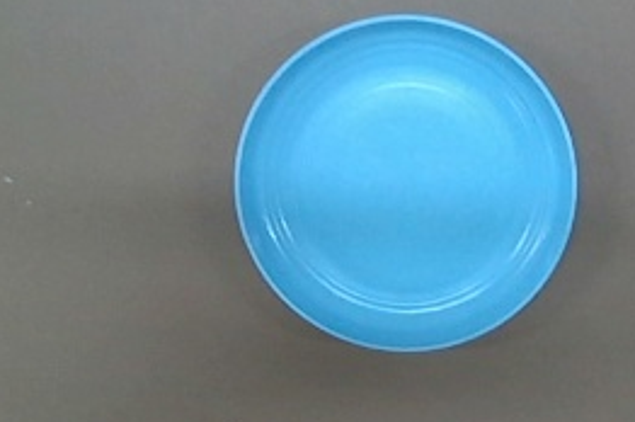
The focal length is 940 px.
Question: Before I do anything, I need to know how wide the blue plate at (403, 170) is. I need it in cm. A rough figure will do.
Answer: 20 cm

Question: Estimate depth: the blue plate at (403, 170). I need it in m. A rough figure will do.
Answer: 0.56 m

